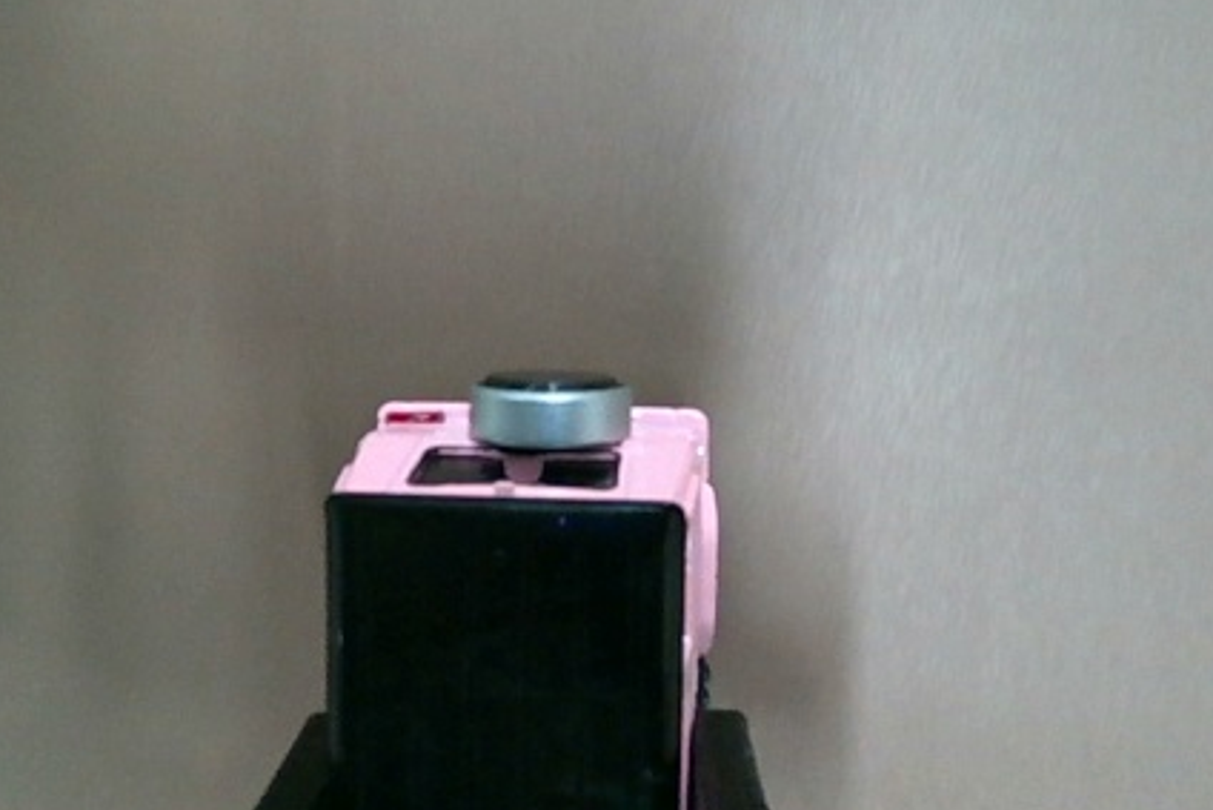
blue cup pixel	blue cup not visible
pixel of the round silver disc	(544, 410)
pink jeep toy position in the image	(516, 679)
